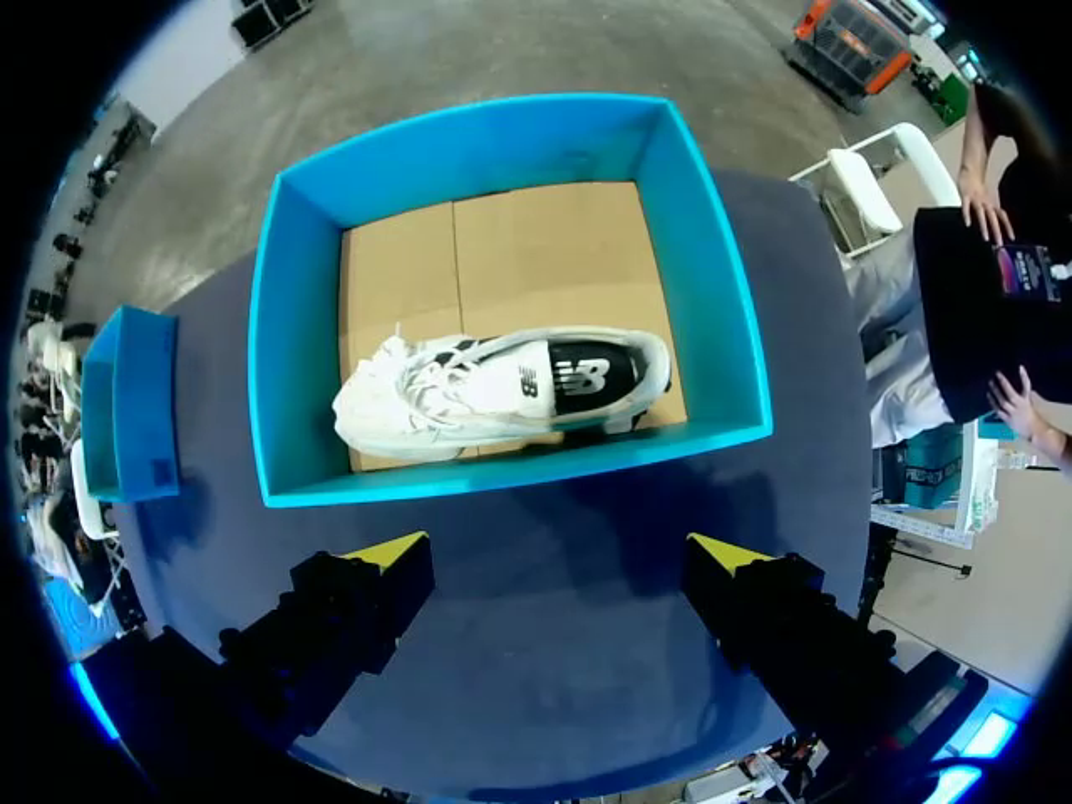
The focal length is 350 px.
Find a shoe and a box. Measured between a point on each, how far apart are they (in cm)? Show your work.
Shoe: pixel (438, 397), depth ≈ 24.6 cm
Box: pixel (496, 146), depth ≈ 26.0 cm
Gap in the image plane ≈ 24.2 cm
Depth gap = 26.0 - 24.6 = 1.4 cm
Distance = sqrt(gap in the image plane^2 + depth gap^2) = sqrt(24.2^2 + 1.4^2) = 24.2 cm
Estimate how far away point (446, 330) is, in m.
0.334
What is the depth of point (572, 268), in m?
0.341
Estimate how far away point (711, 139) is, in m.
1.189
